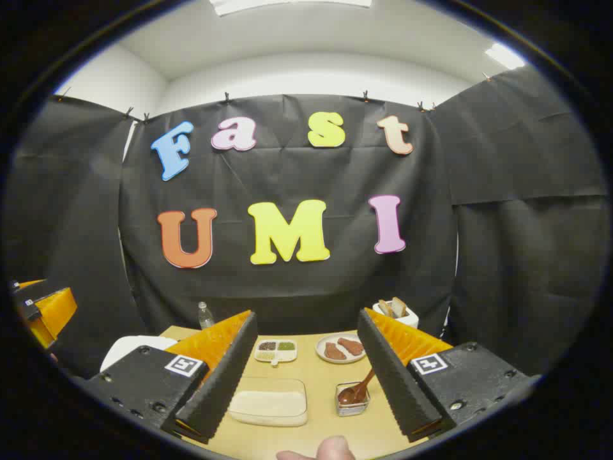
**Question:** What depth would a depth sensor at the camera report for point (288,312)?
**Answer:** Approx. 89.5 centimeters.

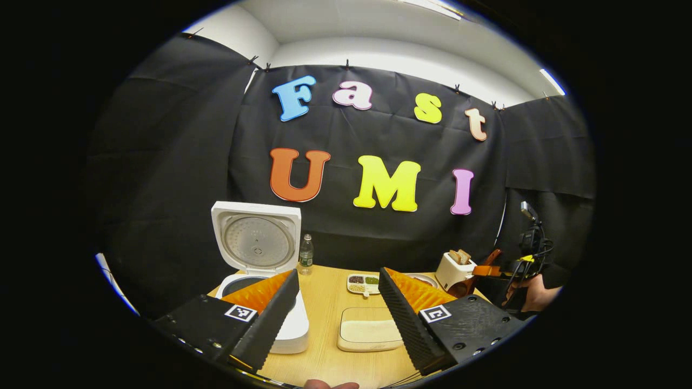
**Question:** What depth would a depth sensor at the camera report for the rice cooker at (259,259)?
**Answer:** Approx. 43.1 centimeters.

